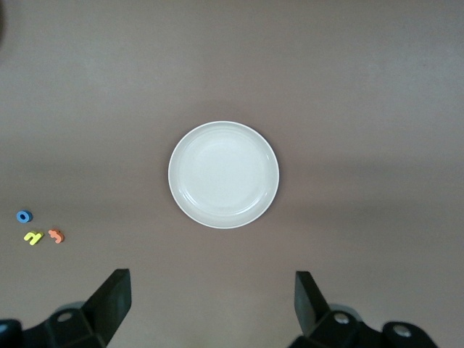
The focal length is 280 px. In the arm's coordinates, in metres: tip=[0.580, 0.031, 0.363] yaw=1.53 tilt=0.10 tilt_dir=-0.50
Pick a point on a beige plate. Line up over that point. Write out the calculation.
Beige plate: at (223, 174)
Where the gripper would land: (234, 166)
Gap right in the image ≈ -0.020 m
Gap up in the image ≈ -0.015 m
Image right, in the arm's axes = (cos(yaw), sin(yaw)) = (cos(1.53), sin(1.53)) = (0.041, 0.999)
Image up, in the arm's axes = (-sin(yaw), cos(yaw)) = (-0.999, 0.041)
Move = gap right · image right + gap up · image up = -0.020 · (0.041, 0.999) + (-0.015) · (-0.999, 0.041) = (0.014, -0.021) m
Target = tip + move = (0.580, 0.031) + (0.014, -0.021) = (0.594, 0.010) m
Length of the move = √(0.014² + (-0.021)²) = 0.025 m
Already lined up (within 0.02 m)? 0.025 ≥ 0.02, so no
